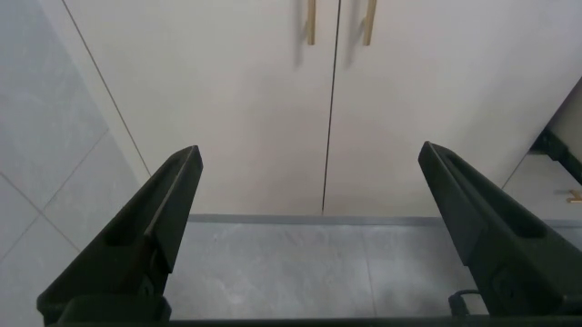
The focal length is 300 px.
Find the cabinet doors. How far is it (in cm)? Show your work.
Position in the image: (409, 109)
Endpoints: (334, 108), (558, 108)
Span in the image = 558 − 334 = 224 px
Real span ≈ 40.4 cm
Distance from the camera = focal length × real span / span in the image = 300 × 40.4 / 224 = 54.1 cm
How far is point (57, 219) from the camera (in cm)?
46.5
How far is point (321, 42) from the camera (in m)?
0.456
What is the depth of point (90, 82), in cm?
51.2
